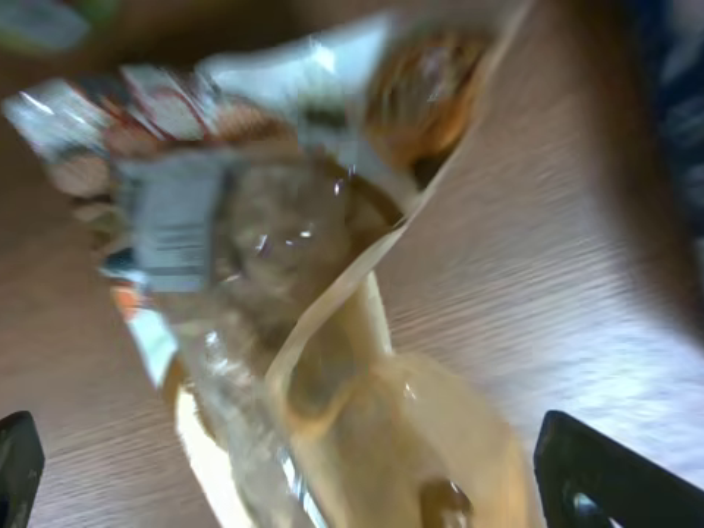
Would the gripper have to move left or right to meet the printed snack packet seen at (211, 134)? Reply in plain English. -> For alignment with the printed snack packet seen at (211, 134), the direction of travel is left.
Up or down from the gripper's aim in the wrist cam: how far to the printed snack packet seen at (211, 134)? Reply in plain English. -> In the wrist view, the vertical jog that puts the tool tip in line with the printed snack packet seen at (211, 134) is 50 mm up.
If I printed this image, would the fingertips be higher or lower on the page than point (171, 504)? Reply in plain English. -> The fingertips are higher in the image.
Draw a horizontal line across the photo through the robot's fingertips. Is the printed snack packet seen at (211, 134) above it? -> Yes.
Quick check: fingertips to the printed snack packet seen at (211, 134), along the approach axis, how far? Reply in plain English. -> Only counting the approach direction, the printed snack packet seen at (211, 134) is forward of the fingertip plane by 56 mm.
